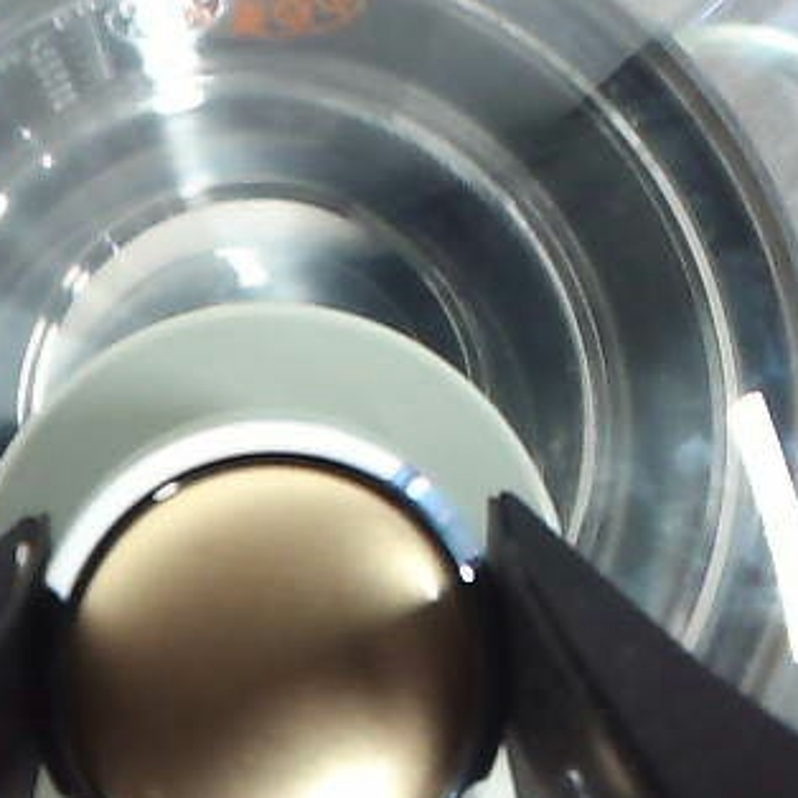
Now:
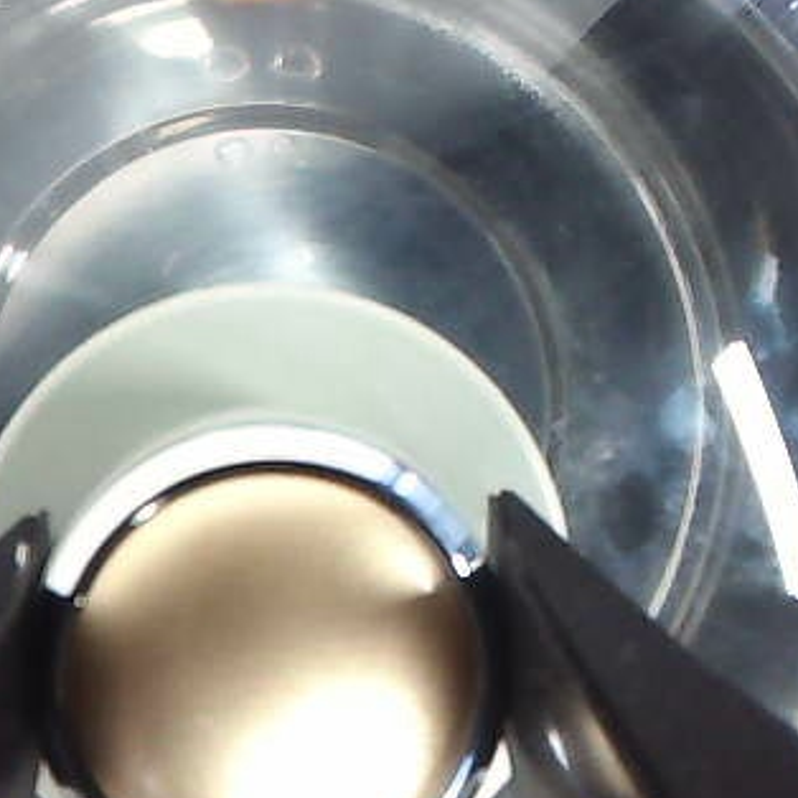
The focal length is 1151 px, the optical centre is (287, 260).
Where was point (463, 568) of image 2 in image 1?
moved
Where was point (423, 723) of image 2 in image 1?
moved
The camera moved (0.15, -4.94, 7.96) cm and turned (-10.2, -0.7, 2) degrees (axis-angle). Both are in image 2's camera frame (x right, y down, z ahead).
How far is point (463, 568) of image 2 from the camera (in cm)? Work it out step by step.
Same point in image 1: it moved, so can't triangulate
Depth by eye ≈ 10.9 cm
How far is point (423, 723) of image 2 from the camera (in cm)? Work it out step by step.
Same point in image 1: it moved, so can't triangulate
Depth by eye ≈ 10.4 cm
